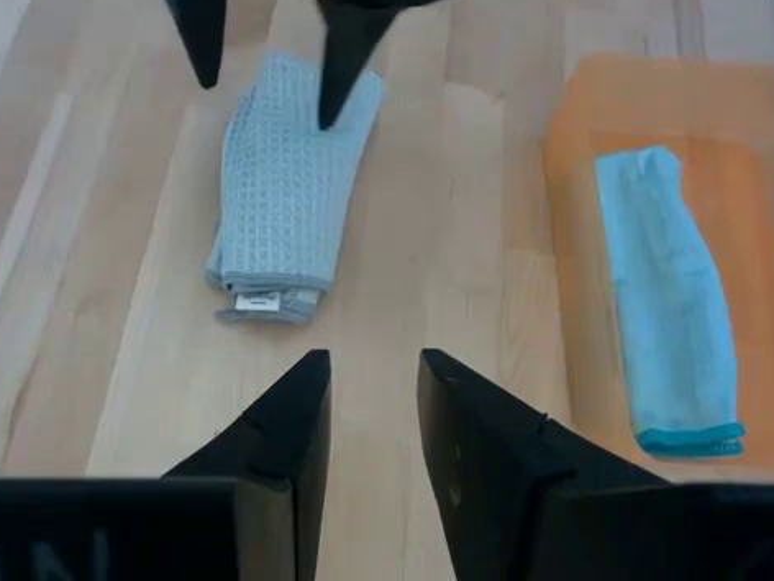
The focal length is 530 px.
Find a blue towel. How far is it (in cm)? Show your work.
Position in the image: (674, 327)
Opposite edges: (649, 147), (693, 456)
Size in pixels = sqrt((693 - 649)**2 + (456 - 147)**2) = 312 px
True size ~ 20.0 cm
Distance = focal length * true size / size in pixels = 530 * 20.0 / 312 = 34.0 cm
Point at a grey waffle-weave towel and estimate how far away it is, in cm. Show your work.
Position in the image: (289, 163)
Opposite edges: (221, 175), (346, 209)
Size in pixels = sqrt((346 - 221)**2 + (209 - 175)**2) = 130 px
True size ~ 8.4 cm
Distance = focal length * true size / size in pixels = 530 * 8.4 / 130 = 34.2 cm
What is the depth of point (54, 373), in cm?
32.2
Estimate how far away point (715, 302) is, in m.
0.319
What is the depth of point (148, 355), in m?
0.329
